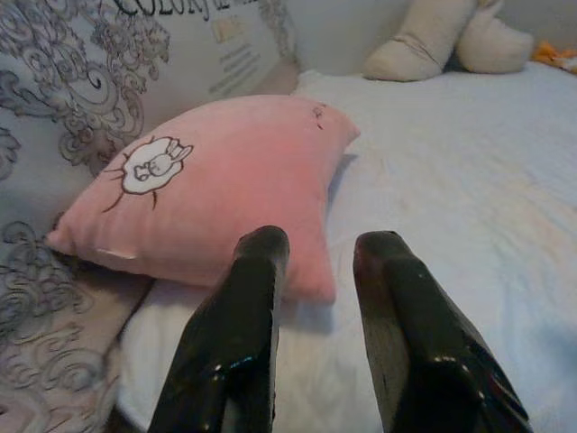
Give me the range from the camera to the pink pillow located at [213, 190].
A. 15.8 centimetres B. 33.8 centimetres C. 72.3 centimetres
B
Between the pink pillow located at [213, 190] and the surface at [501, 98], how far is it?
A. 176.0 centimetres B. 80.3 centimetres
B
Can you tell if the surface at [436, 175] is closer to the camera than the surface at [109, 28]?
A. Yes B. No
B
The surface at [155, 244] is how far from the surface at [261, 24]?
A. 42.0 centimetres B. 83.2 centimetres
B
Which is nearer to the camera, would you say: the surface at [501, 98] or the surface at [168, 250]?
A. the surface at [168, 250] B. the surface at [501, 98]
A
